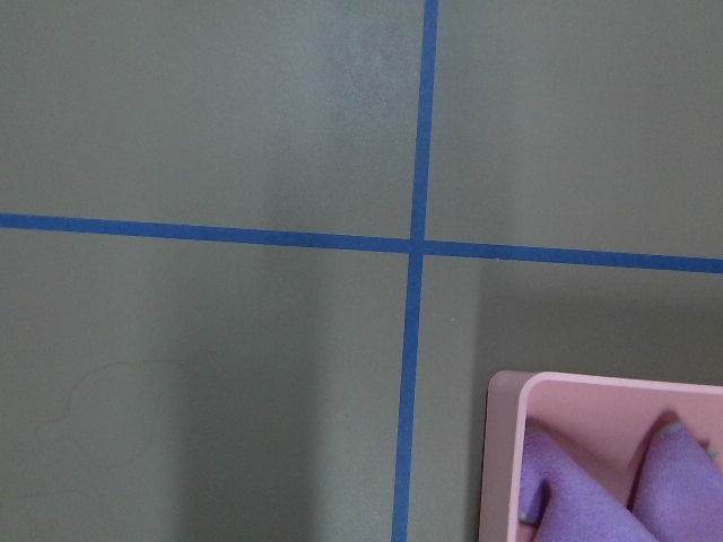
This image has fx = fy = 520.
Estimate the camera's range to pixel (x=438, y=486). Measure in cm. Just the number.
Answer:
34.7
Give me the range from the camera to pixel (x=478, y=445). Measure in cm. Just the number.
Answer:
34.9
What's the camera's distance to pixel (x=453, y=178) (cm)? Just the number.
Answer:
36.5
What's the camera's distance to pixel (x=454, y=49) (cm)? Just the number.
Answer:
37.4
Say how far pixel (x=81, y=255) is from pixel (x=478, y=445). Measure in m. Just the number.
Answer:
0.301
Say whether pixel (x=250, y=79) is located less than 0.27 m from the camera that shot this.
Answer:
nope
